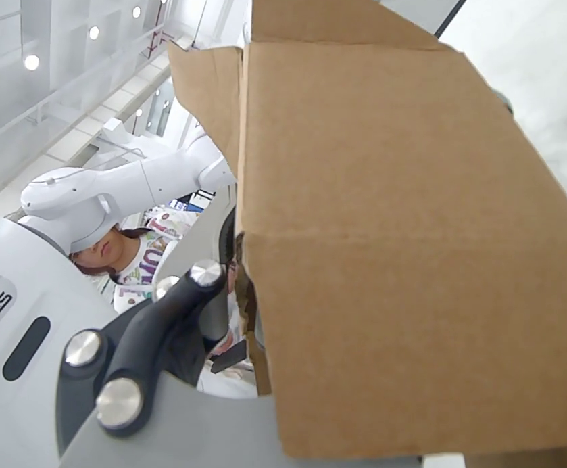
1. Find how much deeper the point at [530, 14] is than the carton at [407, 244] in this image.
26.6 cm
2. which is nearer, the point at [28, 101] or the point at [538, 383]
the point at [538, 383]
3. Tell me the distance between the camera and the point at [28, 297].
34.7 cm
4. What's the distance from my viewpoint to the point at [22, 69]?
389.9 cm
5. Guess how far the point at [451, 230] is from the lens.
7.3 cm
